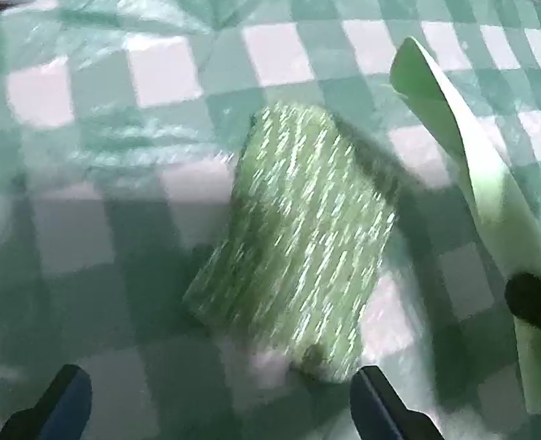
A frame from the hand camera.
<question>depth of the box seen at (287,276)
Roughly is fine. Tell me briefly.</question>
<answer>I don't see the box anywhere in the frame.</answer>
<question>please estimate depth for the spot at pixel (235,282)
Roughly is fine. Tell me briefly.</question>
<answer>Looking through the camera, the spot at pixel (235,282) is about 148 millimetres away.</answer>
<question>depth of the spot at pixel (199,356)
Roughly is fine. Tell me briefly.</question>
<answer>The distance from the camera to the spot at pixel (199,356) is 148 millimetres.</answer>
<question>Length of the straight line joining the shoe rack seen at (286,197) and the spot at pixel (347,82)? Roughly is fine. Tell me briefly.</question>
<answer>I'd need a view that shows the shoe rack, and this one doesn't.</answer>
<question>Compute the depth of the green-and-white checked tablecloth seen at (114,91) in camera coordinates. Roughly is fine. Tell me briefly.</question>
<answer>In camera coordinates, the green-and-white checked tablecloth seen at (114,91) has a depth of 170 millimetres.</answer>
